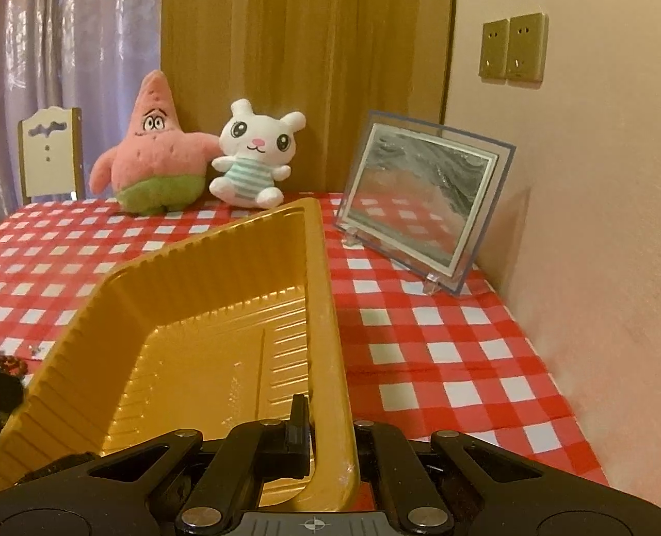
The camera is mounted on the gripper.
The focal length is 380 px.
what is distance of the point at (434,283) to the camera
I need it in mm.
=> Around 413 mm
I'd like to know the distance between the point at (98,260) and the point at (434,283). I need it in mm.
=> Around 424 mm
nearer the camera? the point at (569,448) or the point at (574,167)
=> The point at (569,448)
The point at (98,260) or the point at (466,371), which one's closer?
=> The point at (466,371)
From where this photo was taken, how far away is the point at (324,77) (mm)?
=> Around 596 mm
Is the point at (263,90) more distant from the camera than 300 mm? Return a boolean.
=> True
